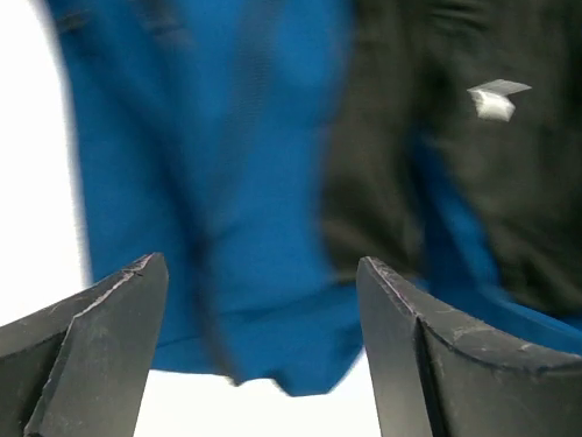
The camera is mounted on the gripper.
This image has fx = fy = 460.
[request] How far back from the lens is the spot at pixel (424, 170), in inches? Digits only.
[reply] 11.2
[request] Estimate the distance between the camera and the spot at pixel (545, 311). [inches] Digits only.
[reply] 10.9
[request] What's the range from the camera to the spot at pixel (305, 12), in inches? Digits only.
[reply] 8.9
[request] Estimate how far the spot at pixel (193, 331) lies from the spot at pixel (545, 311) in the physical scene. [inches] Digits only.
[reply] 8.3
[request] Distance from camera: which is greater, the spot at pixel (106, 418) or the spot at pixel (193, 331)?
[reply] spot at pixel (193, 331)
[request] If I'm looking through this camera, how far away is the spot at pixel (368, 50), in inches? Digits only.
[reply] 9.9
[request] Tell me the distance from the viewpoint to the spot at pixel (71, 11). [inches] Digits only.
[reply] 10.5
